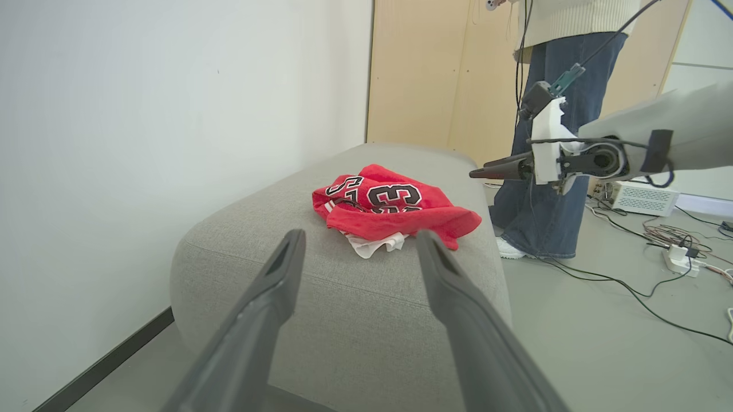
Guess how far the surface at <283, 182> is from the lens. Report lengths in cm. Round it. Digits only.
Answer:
65
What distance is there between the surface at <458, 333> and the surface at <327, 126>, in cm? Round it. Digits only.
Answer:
139
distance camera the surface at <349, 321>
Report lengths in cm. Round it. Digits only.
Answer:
35
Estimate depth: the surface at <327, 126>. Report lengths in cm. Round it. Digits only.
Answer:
139
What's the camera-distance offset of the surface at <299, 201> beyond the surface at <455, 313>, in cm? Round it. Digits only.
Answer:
45
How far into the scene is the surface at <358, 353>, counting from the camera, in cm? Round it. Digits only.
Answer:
35
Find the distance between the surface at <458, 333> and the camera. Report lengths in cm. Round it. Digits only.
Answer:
7
